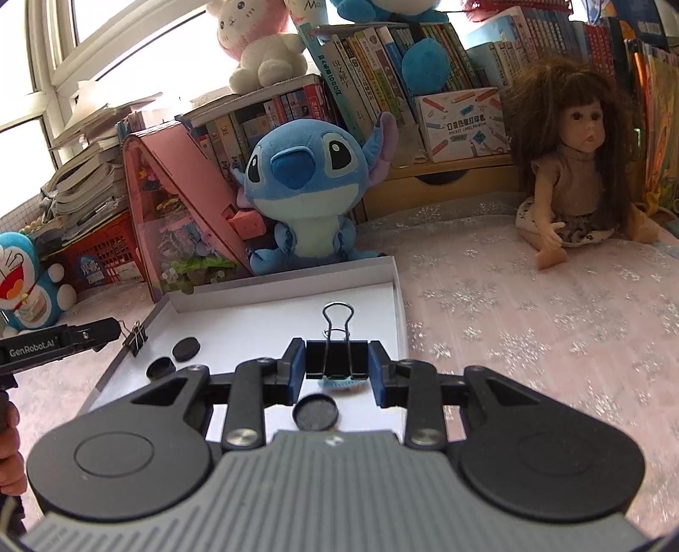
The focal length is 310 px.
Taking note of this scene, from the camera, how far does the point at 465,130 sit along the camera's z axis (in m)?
0.38

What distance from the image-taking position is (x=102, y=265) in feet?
1.68

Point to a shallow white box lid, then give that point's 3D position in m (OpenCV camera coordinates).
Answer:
(280, 283), at (-0.061, 0.015, 0.349)

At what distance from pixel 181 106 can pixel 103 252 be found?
1.085 ft

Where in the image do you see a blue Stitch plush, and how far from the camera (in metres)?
(306, 187), 0.321 metres

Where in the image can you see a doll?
(582, 166)

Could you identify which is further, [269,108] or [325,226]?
[269,108]

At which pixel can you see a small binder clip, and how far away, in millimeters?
(137, 338), 312 millimeters

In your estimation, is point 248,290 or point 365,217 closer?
point 248,290

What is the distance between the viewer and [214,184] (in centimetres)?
39.9

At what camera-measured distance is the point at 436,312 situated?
28.2 centimetres

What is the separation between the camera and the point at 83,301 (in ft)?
1.63

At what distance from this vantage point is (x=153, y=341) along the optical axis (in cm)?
33.4

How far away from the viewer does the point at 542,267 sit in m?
0.29

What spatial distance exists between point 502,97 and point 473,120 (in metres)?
0.06

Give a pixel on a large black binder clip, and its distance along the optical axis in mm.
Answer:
(336,359), 134 mm

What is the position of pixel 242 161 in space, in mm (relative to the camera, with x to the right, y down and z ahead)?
(-144, -167, 454)

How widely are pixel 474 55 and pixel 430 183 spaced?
0.734ft

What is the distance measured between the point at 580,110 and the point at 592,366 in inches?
10.40

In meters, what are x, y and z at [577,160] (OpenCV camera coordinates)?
(0.283, -0.128, 0.273)

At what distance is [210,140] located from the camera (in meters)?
0.44

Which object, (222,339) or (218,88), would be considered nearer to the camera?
(222,339)

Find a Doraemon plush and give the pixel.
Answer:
(26,280)
